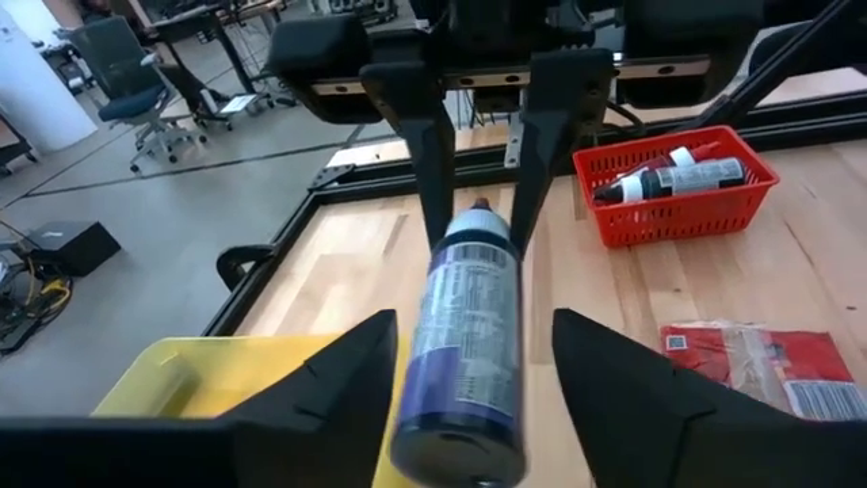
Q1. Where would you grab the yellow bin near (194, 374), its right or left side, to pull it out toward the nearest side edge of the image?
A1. left

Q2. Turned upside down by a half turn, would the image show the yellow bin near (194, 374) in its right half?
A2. yes

